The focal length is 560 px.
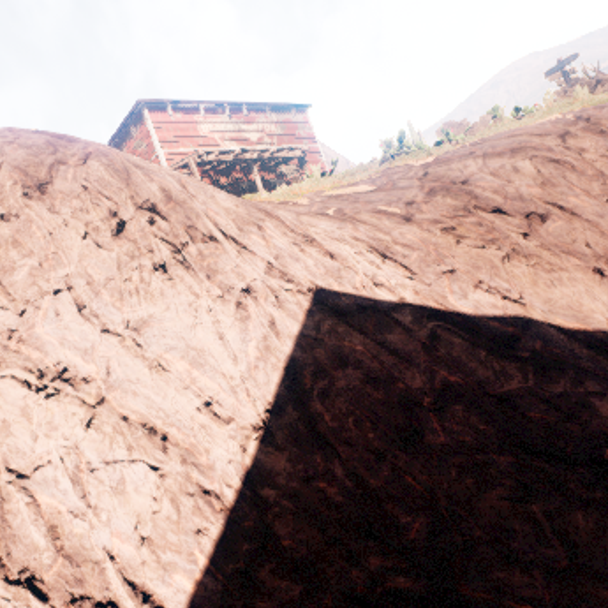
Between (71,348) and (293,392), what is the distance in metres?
2.11

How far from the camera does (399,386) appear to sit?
5421 mm

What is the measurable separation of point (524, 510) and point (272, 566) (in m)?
1.99

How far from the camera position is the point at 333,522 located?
416cm

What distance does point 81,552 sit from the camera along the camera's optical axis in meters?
3.65

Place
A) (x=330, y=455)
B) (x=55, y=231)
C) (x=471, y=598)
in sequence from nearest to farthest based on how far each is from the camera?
(x=471, y=598) < (x=330, y=455) < (x=55, y=231)

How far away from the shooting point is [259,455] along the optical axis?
4632 millimetres

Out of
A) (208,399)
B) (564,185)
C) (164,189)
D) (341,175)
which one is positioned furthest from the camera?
(341,175)

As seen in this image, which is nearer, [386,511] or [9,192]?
[386,511]

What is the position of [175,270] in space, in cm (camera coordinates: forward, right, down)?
(592, -138, -34)

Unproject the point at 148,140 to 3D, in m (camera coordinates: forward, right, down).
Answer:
(24.08, -6.60, -6.73)

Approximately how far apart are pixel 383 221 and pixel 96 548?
18.3 ft

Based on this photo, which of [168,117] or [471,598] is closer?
[471,598]

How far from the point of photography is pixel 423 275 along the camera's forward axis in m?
6.82

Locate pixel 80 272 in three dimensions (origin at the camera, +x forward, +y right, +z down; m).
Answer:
(5.69, -2.33, -0.32)

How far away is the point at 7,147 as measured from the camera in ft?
23.0

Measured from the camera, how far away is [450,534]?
4.12 meters

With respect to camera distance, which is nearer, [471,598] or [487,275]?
[471,598]

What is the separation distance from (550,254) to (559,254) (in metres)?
0.10

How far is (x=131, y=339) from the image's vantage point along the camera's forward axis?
5.24 metres

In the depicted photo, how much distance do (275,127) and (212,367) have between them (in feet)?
84.0

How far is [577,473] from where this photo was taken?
15.8ft

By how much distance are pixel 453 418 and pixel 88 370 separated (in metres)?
3.33
